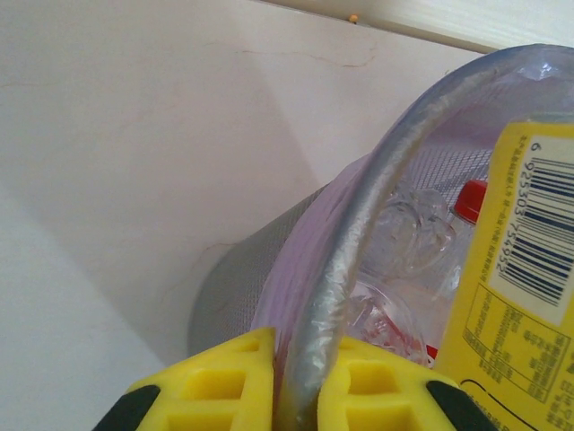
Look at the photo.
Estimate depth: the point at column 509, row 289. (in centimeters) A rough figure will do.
It's roughly 14 cm from the lens.
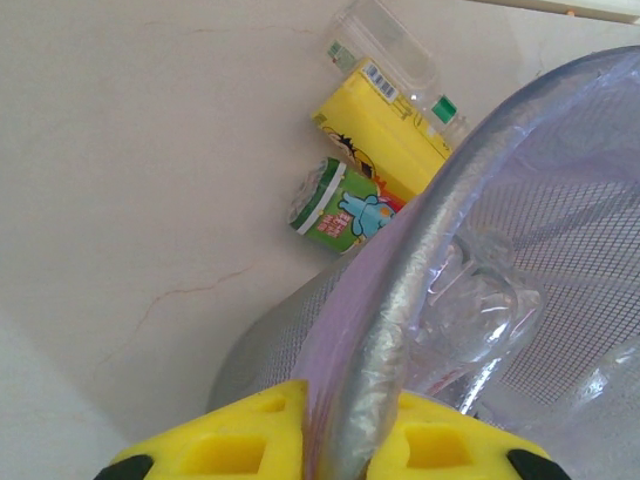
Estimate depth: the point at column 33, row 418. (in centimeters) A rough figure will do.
It's roughly 28 cm from the lens.
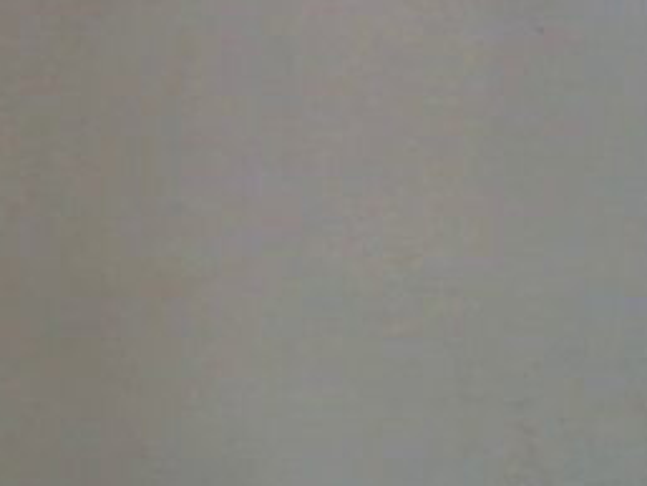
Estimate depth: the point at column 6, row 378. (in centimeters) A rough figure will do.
It's roughly 19 cm from the lens.
